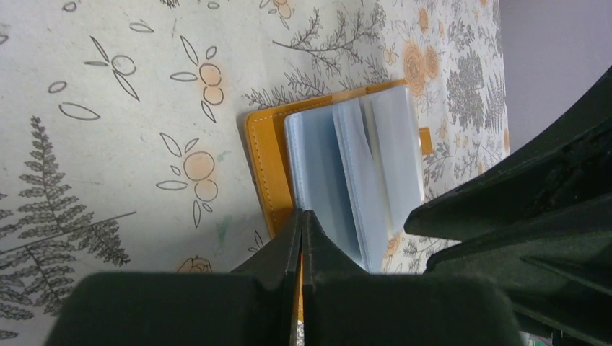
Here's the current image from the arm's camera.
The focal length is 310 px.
What margin of depth does the point at (270,190) have over the point at (141,329)? (in centimetres)
roughly 11.2 cm
Estimate the real-world distance between the point at (141,329) and the point at (393,166). (in centimetres)
roughly 18.9 cm
Is the point at (280,56) more in the foreground than the point at (483,20)?
yes
The point at (393,166) and the point at (424,109): which of them is farther from the lens?
the point at (424,109)
What's the straight distance from the point at (490,89) over to the point at (424,109)? (in centimetres)
roughly 25.2 cm
